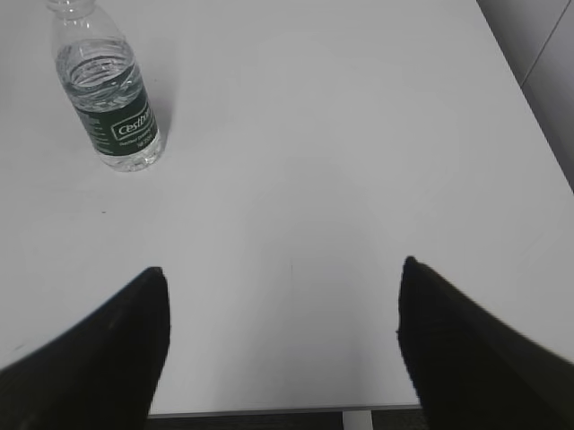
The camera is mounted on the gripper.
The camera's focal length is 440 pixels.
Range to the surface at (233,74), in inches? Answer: Approx. 19.7 in.
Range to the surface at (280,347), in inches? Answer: Approx. 12.7 in.
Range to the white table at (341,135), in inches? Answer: Approx. 17.7 in.
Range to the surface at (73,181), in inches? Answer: Approx. 16.0 in.
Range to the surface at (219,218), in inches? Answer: Approx. 15.3 in.
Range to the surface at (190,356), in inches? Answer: Approx. 12.5 in.
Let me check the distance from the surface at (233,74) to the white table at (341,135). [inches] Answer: Approx. 5.8 in.
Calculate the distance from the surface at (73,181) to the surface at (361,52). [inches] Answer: Approx. 13.7 in.
